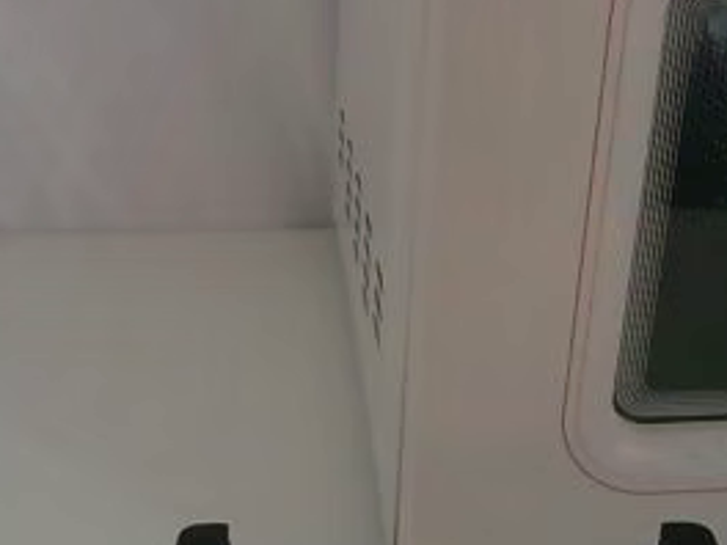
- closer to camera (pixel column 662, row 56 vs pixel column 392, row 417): pixel column 662, row 56
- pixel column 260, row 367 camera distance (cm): 45.6
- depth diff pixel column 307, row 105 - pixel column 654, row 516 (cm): 24.4
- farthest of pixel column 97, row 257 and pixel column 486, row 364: pixel column 97, row 257
